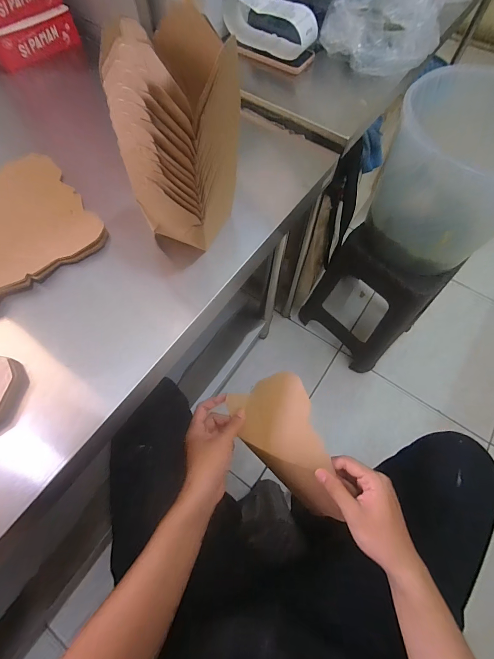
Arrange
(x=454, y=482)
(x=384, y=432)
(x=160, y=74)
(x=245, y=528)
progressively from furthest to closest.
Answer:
(x=384, y=432), (x=245, y=528), (x=454, y=482), (x=160, y=74)

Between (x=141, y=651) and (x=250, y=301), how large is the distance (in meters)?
0.889

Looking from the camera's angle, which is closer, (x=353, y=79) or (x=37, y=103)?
(x=353, y=79)

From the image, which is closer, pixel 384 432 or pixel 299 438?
pixel 299 438

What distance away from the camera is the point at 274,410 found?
0.461 m

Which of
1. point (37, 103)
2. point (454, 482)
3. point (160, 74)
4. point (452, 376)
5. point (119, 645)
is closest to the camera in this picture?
point (160, 74)

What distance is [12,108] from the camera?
727 mm

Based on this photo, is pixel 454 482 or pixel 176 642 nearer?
pixel 176 642

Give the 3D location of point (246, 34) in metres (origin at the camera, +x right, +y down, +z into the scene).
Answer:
(0.000, -0.647, 0.657)

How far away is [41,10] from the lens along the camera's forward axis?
60.4 centimetres

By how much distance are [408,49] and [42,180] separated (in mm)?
741

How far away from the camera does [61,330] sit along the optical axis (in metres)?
0.468

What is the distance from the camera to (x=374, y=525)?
1.178 ft

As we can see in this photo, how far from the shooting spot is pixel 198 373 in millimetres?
1064

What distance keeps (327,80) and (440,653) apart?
35.62 inches

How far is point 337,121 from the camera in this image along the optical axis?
2.141 feet

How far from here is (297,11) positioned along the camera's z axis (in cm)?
57.0

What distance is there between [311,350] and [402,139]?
0.780m

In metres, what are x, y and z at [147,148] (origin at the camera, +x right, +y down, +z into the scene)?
(-0.098, -0.179, 0.300)

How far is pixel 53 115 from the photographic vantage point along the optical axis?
2.497 ft

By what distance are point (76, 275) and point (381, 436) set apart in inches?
43.05

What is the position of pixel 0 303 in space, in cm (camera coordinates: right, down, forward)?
(-32.1, -3.5, 40.6)

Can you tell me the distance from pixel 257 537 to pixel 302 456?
0.723 feet
